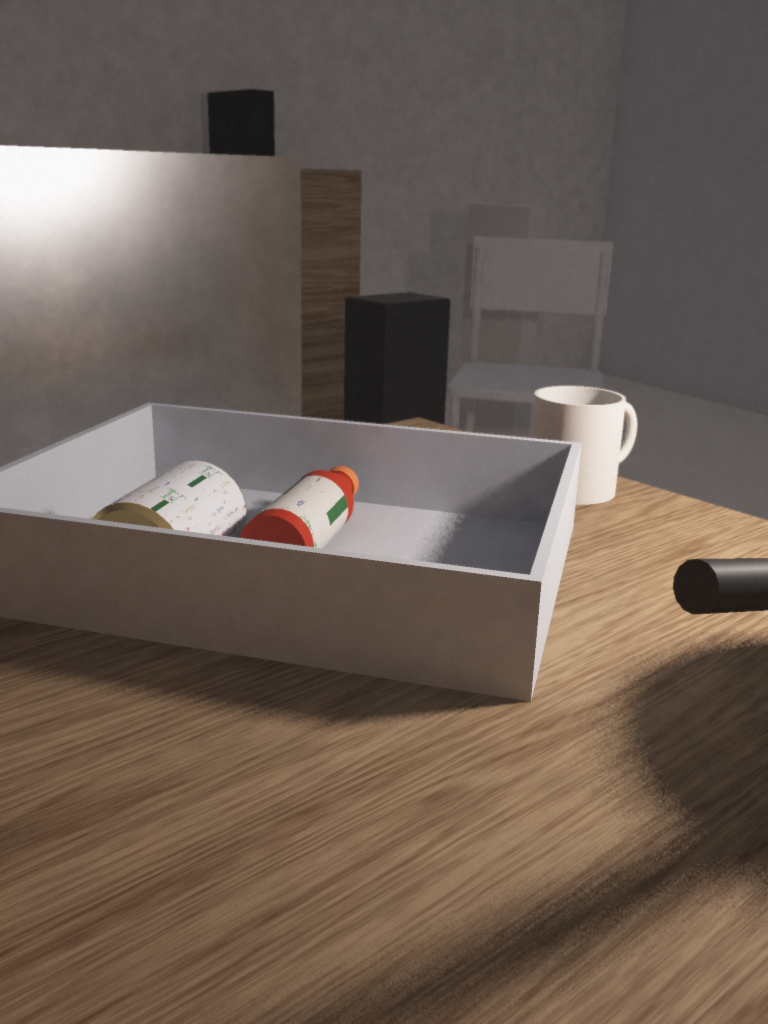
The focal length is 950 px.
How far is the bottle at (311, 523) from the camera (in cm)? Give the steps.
Actual size ≈ 5.0 cm
Endpoints: (285, 491), (327, 541)
Size in the image = √((327 - 285)² + (541 - 491)²) = 65 px
Distance from the camera = focal length × actual size / size in the image = 950 × 5.0 / 65 = 73.1 cm
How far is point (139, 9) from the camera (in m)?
3.55
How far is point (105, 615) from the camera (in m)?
0.60
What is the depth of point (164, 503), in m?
0.62
